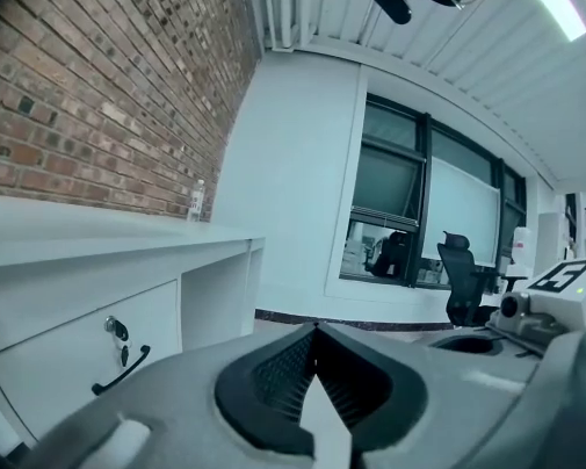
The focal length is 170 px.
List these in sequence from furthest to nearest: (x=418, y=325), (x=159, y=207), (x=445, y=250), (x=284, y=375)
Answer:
1. (x=418, y=325)
2. (x=445, y=250)
3. (x=159, y=207)
4. (x=284, y=375)

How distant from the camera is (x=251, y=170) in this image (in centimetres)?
142.2

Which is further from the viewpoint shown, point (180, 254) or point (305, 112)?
point (305, 112)

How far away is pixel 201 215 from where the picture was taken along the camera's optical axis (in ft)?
4.216

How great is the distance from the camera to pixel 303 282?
55.33 inches

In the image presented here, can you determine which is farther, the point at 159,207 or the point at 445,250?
the point at 445,250

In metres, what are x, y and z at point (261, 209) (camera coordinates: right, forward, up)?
(-0.255, 1.418, 0.202)

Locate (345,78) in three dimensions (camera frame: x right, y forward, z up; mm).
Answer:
(482, 1402, 1611)

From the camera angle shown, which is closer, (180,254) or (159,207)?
(180,254)

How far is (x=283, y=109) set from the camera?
4.635 feet

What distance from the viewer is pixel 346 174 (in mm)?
1399

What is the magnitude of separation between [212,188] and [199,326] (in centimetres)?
102.8

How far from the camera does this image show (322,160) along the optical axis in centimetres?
140.4

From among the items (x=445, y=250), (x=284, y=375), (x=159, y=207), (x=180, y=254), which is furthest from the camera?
(x=445, y=250)

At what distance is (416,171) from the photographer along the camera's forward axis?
1.723 meters

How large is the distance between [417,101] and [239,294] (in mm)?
2689

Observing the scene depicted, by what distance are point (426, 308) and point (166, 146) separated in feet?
7.819

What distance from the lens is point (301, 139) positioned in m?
1.408

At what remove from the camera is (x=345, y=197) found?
4.591ft

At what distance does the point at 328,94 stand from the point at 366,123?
2.118 feet

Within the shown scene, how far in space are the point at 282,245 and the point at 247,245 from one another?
620 millimetres

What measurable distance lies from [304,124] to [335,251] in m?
1.139

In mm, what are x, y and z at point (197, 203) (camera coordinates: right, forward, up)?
(-508, 889, 164)
